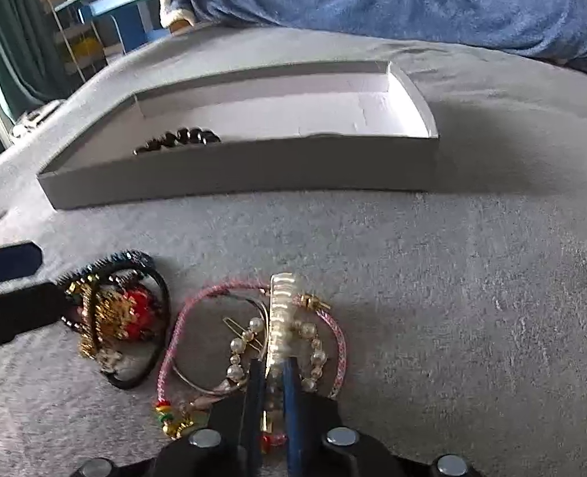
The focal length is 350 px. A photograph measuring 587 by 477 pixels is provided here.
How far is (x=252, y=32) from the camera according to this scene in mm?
829

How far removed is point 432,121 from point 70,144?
29.6cm

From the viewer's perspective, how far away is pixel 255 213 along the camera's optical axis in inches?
8.03

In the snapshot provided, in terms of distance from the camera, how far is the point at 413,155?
0.190m

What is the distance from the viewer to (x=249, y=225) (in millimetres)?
196

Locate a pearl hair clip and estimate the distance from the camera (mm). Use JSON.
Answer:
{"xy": [283, 311], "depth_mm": 141}

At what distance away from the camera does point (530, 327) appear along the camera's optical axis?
12.7cm

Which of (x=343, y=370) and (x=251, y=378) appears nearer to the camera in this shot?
(x=251, y=378)

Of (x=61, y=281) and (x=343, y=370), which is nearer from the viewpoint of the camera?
(x=343, y=370)

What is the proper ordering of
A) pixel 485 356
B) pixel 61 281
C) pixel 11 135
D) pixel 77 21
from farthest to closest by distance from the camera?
pixel 77 21, pixel 11 135, pixel 61 281, pixel 485 356

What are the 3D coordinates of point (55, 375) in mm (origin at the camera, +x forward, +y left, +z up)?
(130, 113, -62)

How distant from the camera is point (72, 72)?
1.691m

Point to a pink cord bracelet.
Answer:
(183,334)

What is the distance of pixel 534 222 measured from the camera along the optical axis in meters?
0.178

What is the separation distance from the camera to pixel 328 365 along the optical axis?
0.416 ft

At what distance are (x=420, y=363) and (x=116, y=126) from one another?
362mm

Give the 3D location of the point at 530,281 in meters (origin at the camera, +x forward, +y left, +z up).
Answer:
(0.147, -0.120, -0.017)

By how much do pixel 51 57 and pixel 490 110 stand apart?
7.337 feet

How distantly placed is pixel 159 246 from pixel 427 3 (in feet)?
2.933
